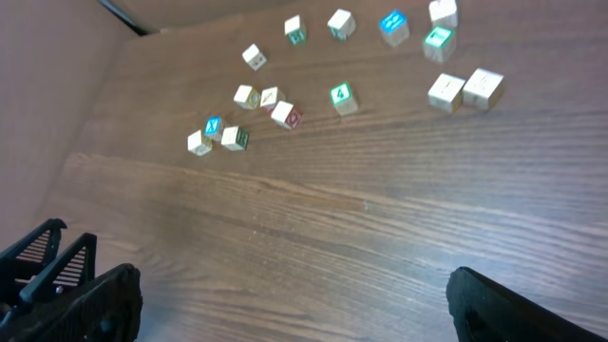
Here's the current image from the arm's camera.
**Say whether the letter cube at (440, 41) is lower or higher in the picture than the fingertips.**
Higher.

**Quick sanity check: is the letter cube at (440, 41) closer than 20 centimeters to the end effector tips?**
No.

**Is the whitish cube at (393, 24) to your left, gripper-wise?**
No.

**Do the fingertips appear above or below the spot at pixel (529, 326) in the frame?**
Above.

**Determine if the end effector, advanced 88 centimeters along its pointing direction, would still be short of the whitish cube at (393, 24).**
No.

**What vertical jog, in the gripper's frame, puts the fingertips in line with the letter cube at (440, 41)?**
Up 5.8 centimeters.

